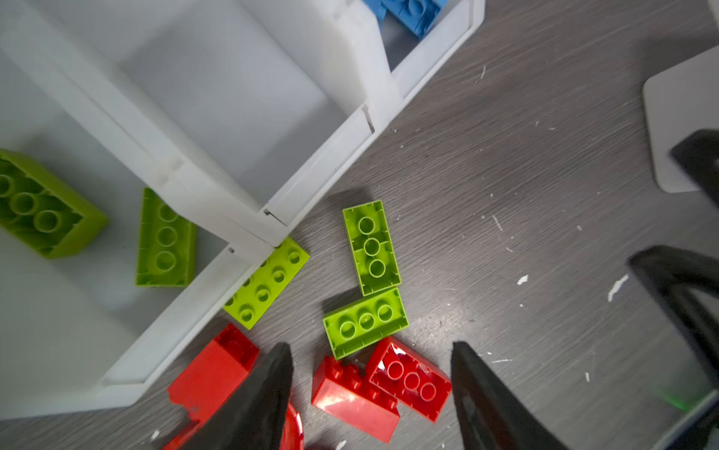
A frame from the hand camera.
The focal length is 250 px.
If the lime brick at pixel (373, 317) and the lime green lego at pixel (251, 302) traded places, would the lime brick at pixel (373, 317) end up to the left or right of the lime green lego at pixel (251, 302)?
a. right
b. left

b

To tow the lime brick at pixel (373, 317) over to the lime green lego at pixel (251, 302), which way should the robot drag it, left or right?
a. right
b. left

b

